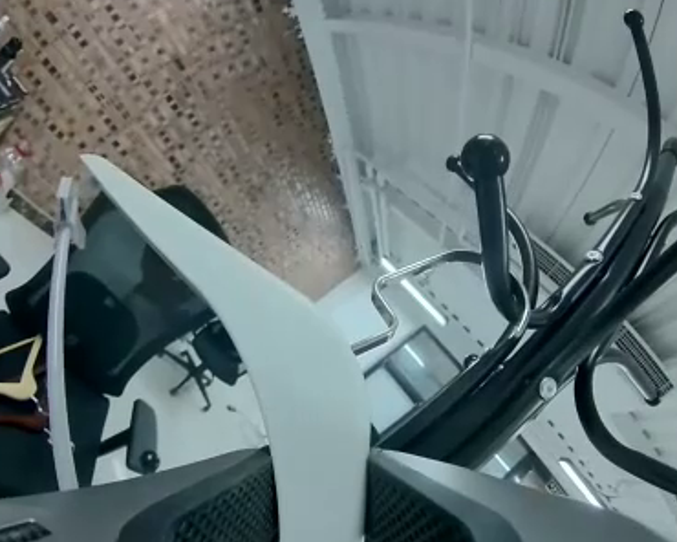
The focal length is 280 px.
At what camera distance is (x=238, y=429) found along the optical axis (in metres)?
3.15

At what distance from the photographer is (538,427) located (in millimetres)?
4034

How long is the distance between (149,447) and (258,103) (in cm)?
323.2

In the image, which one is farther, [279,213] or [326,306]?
[326,306]

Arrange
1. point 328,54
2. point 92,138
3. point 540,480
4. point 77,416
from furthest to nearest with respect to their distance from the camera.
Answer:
1. point 540,480
2. point 328,54
3. point 92,138
4. point 77,416

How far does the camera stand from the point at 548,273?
2.12m

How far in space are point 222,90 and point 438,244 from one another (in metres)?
3.15

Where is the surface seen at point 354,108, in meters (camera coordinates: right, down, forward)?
(0.229, -2.181, 3.521)

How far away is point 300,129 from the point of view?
3.32 metres

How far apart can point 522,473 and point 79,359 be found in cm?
664.0

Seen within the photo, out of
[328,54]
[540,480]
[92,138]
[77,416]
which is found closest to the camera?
[77,416]

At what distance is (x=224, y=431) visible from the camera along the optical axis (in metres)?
2.81

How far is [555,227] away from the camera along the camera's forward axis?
7.364 ft

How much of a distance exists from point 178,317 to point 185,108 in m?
2.37

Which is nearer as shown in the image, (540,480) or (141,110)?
(141,110)

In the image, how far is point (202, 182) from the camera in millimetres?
2963

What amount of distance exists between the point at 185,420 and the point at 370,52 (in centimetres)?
443.3

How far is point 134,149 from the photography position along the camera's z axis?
2.25m

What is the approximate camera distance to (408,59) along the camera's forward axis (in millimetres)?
2445

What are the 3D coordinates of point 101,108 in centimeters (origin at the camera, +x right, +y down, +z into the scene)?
(-205.1, -152.6, 182.1)

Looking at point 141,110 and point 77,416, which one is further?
point 141,110

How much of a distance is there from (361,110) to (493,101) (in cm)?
192.8

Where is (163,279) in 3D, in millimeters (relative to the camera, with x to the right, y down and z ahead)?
(-702, 19, 995)
